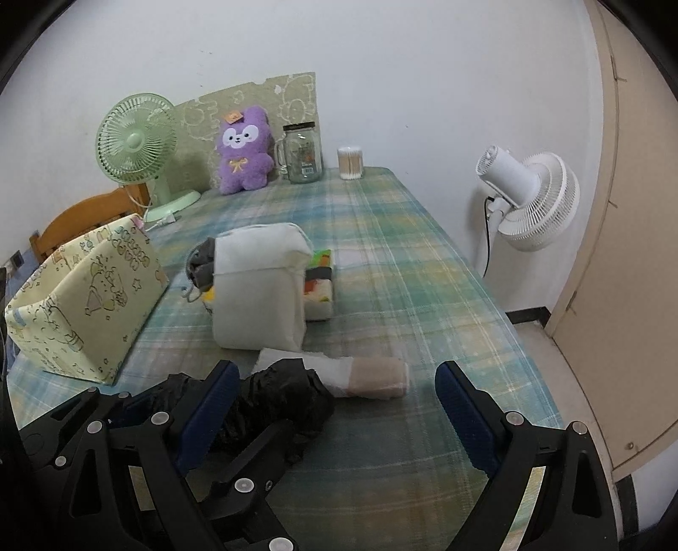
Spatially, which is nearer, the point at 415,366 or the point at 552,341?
the point at 415,366

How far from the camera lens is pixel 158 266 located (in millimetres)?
251

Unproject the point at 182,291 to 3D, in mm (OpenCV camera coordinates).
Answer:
(-176, -1, 261)

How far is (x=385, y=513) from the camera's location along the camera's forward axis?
9.4 cm

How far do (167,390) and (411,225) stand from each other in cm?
32.7

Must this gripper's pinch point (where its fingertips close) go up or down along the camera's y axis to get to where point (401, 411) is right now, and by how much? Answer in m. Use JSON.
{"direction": "down", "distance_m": 0.035}

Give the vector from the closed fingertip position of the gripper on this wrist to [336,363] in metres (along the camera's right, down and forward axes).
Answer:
(-0.001, 0.006, 0.022)

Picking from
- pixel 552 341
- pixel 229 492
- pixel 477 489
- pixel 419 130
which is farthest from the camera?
pixel 552 341

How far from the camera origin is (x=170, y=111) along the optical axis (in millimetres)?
380

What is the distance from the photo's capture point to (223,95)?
1.613 ft

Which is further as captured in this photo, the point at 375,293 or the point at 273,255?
the point at 375,293

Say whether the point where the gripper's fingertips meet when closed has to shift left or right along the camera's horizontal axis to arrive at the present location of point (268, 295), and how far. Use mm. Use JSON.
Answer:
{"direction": "left", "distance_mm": 47}

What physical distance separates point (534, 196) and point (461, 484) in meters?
0.642

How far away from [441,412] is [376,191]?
0.415 meters

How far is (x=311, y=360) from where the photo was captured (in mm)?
153

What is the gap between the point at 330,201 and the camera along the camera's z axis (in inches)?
16.84

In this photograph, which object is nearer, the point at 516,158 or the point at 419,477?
the point at 419,477

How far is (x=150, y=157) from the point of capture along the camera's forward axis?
406 mm

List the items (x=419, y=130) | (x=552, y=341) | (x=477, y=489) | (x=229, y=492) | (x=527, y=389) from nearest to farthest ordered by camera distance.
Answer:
(x=229, y=492)
(x=477, y=489)
(x=527, y=389)
(x=419, y=130)
(x=552, y=341)

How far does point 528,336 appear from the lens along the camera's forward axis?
101.3 cm

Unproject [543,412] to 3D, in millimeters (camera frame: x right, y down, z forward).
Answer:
(137, 80, 119)

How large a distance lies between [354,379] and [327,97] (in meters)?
0.659

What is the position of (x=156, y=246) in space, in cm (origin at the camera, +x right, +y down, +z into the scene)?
(-32.4, -8.2, 38.2)

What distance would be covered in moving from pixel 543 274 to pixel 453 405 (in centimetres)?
118.7

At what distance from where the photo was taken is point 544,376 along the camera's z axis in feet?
2.731

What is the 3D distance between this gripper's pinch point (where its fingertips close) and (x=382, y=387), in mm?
32

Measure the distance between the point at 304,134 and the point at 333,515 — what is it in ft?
1.973
